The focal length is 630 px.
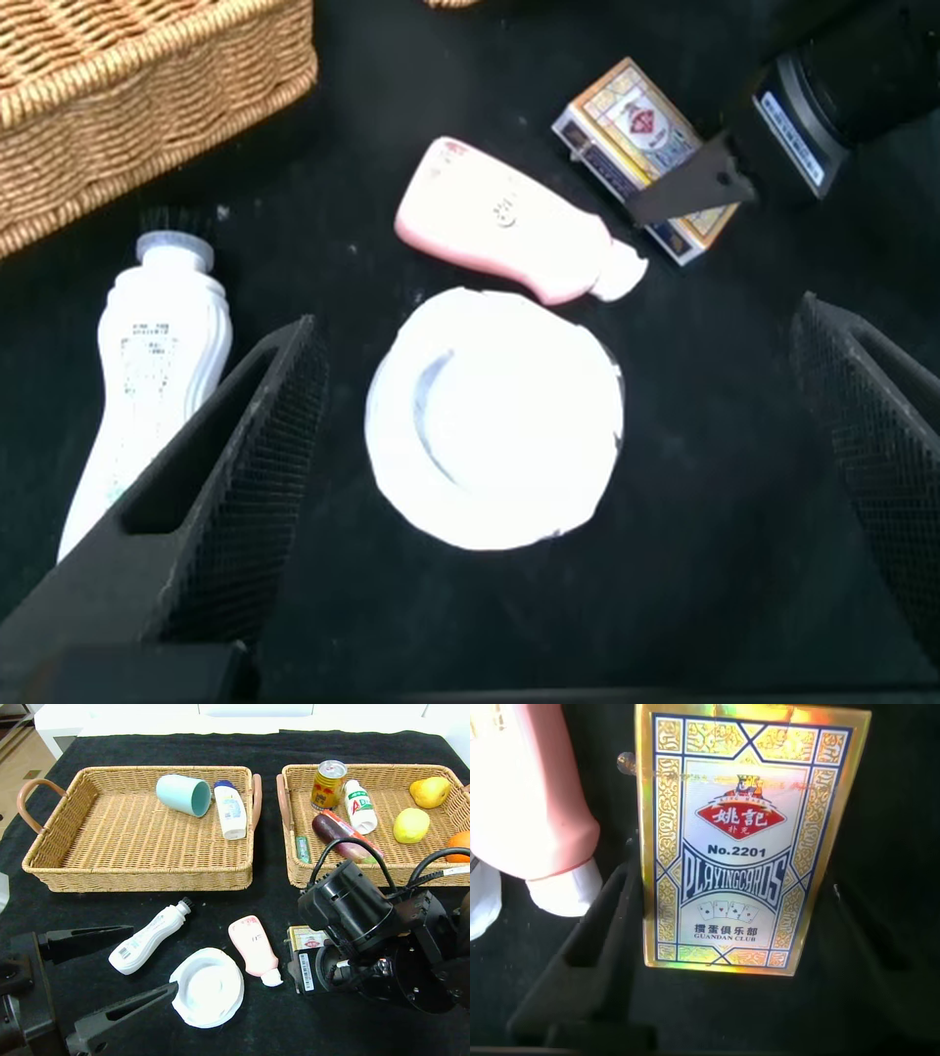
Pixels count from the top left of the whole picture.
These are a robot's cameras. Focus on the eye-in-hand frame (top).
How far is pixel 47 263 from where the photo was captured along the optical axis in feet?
0.833

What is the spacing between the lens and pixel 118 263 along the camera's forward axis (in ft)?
0.853

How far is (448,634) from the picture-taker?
0.240 metres

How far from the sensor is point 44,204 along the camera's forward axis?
24.6 cm

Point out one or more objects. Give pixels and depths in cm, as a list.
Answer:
- white lid [494,416]: 24.3 cm

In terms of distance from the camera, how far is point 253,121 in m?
0.295

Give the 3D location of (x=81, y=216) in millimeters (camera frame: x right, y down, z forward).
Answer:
(-156, -55, 263)

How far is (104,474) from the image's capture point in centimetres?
20.6

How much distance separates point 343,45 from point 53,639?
0.316 m

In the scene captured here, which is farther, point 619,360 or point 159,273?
point 619,360

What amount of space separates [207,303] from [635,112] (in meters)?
0.226

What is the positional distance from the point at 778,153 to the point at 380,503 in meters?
0.204

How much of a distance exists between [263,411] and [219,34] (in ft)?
0.639

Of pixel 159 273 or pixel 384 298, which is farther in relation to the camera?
pixel 384 298

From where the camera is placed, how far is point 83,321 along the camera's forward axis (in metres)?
0.249

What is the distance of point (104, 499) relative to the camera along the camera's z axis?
0.203 meters

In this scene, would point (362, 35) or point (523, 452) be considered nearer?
point (523, 452)

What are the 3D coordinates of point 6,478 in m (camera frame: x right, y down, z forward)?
(-0.159, 0.044, 0.226)
